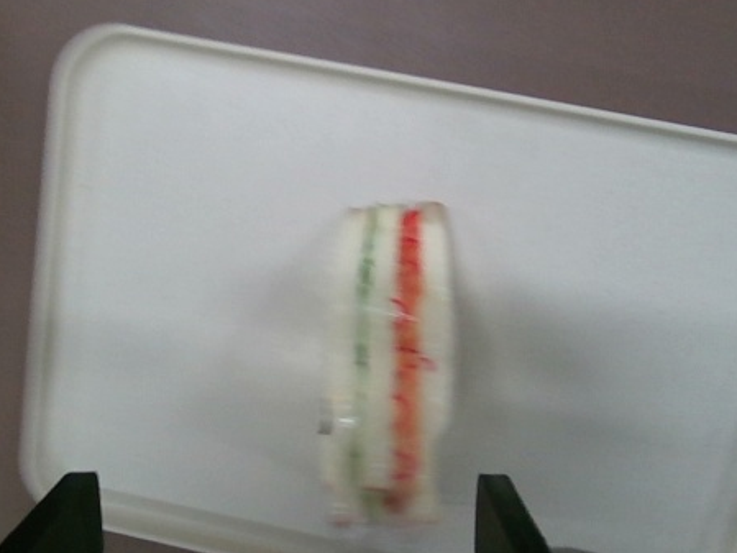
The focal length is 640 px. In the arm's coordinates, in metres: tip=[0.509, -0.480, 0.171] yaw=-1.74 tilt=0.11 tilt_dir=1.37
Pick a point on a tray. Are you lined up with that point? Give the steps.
Tray: at (174, 173)
Where the gripper would land: (336, 366)
Gap right in the image ~ -0.089 m
Gap up in the image ~ 0.080 m
Image right, in the arm's axes = (cos(yaw), sin(yaw)) = (cos(-1.74), sin(-1.74)) = (-0.168, -0.986)
Image up, in the arm's axes = (-sin(yaw), cos(yaw)) = (0.986, -0.168)
Move = gap right * image right + gap up * image up = -0.089 * (-0.168, -0.986) + 0.080 * (0.986, -0.168) = (0.094, 0.074) m
New position = tip + move = (0.509, -0.480) + (0.094, 0.074) = (0.603, -0.406) m
Distance to move = sqrt(0.094**2 + 0.074**2) = 0.120 m
Lined up (within 0.02 m)? 0.120 >= 0.02, so no
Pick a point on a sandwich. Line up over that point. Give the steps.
Sandwich: at (389, 361)
Where the gripper would land: (336, 366)
Gap right in the image ~ 0.022 m
Gap up in the image ~ 0.003 m
Image right, in the arm's axes = (cos(yaw), sin(yaw)) = (cos(-1.74), sin(-1.74)) = (-0.168, -0.986)
Image up, in the arm's axes = (-sin(yaw), cos(yaw)) = (0.986, -0.168)
Move = gap right * image right + gap up * image up = 0.022 * (-0.168, -0.986) + 0.003 * (0.986, -0.168) = (-0.001, -0.022) m
New position = tip + move = (0.509, -0.480) + (-0.001, -0.022) = (0.508, -0.502) m
Distance to move = sqrt((-0.001)**2 + (-0.022)**2) = 0.022 m
Lined up before the move (within 0.02 m)? 0.022 >= 0.02, so no
